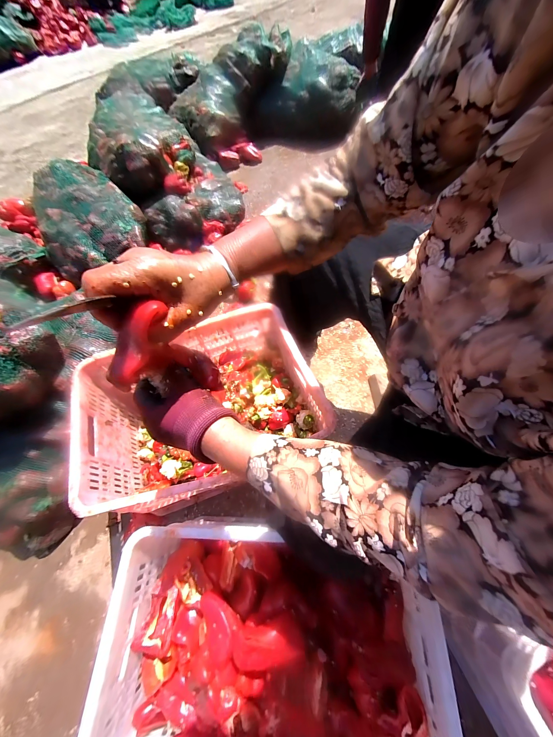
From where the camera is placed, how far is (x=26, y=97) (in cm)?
154.2

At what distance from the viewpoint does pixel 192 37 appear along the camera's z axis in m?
1.683

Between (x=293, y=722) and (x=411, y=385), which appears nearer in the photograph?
(x=411, y=385)

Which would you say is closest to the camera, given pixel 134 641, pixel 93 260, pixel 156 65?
pixel 134 641

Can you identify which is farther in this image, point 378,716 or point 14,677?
point 14,677

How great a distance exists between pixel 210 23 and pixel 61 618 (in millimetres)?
3126

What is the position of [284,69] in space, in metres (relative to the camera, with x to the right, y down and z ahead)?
(0.038, -1.440, 1.239)

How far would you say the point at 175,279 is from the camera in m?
0.228

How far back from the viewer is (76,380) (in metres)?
0.600

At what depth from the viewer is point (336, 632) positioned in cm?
43.5

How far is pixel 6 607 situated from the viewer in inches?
25.78

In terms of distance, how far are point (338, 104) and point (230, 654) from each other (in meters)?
2.066

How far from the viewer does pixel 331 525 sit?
237 mm

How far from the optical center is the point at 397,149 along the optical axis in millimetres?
224

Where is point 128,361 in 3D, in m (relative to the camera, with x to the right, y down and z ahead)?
(-0.133, -0.006, 0.233)

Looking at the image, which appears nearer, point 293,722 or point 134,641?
point 293,722

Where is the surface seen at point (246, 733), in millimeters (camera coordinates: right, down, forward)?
(-47, 565, 398)

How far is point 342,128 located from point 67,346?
5.888 feet

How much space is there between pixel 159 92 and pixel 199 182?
26.74 inches

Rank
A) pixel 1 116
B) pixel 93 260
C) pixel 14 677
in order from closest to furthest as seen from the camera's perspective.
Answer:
pixel 14 677
pixel 93 260
pixel 1 116

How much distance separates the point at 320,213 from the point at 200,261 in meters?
0.143

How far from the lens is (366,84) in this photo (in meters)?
1.245

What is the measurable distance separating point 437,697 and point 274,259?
645 millimetres
